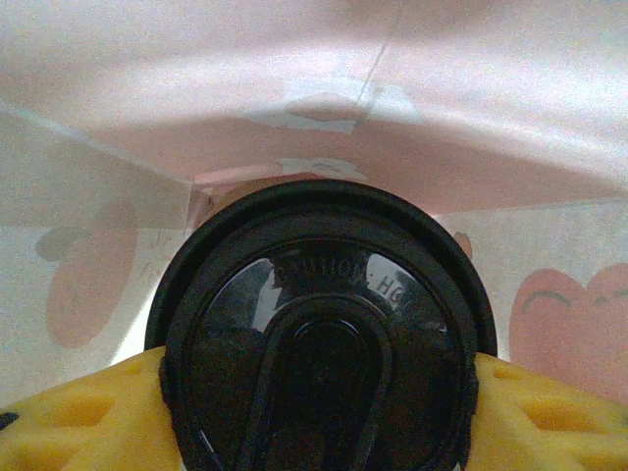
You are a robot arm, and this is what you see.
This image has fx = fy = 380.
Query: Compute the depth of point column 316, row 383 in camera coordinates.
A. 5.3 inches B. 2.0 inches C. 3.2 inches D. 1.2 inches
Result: C
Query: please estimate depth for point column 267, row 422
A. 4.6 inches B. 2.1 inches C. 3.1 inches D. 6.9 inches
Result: C
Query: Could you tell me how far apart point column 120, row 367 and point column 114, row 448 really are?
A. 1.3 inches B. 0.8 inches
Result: B
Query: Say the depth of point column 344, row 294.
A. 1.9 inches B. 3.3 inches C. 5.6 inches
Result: B
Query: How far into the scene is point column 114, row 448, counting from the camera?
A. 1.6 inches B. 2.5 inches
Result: B
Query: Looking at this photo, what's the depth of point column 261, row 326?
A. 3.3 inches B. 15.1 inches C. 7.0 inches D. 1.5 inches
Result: A
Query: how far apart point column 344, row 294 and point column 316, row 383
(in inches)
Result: 0.8 inches
